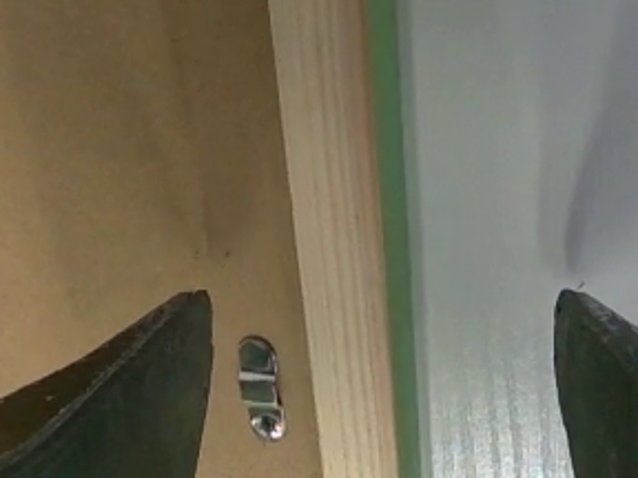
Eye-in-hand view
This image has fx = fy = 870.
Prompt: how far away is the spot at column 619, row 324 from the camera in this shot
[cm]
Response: 12.3 cm

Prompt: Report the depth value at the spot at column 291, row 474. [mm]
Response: 191 mm

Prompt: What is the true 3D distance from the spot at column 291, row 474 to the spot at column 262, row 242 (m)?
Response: 0.055 m

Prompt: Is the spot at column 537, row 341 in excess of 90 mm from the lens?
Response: yes

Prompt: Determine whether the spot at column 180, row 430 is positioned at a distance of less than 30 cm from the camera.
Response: yes

